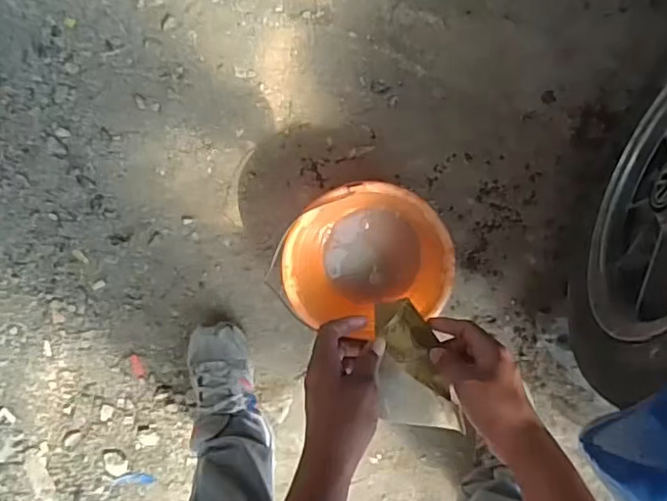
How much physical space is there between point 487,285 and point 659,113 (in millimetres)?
386

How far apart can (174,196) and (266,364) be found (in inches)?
12.82

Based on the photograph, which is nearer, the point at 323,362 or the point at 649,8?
the point at 323,362

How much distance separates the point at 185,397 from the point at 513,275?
61.0 cm

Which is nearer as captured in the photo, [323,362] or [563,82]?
[323,362]

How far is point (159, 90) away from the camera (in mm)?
1005

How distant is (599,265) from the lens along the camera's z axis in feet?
2.74

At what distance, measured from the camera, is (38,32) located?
1.01m

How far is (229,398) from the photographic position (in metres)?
0.95

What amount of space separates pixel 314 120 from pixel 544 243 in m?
0.45

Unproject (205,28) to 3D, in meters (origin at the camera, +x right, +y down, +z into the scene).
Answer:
(-0.207, -0.365, 0.982)

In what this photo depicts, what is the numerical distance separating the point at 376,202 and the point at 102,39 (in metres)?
0.55

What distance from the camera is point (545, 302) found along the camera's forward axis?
0.97 meters

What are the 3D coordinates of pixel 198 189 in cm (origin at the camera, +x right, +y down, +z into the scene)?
(-22.3, -10.3, 101.4)

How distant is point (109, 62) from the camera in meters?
1.01

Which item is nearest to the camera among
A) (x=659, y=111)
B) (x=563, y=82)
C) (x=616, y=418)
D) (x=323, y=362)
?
(x=323, y=362)

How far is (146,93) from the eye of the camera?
1008 millimetres

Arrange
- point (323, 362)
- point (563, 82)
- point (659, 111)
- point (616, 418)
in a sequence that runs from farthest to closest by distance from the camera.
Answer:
point (563, 82) > point (659, 111) > point (616, 418) > point (323, 362)

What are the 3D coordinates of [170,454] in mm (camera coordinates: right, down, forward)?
(-281, 359, 1081)

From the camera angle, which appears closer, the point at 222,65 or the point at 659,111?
the point at 659,111

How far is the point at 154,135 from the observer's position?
1015 millimetres

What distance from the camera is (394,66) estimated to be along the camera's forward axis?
955 millimetres

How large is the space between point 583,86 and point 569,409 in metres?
0.56
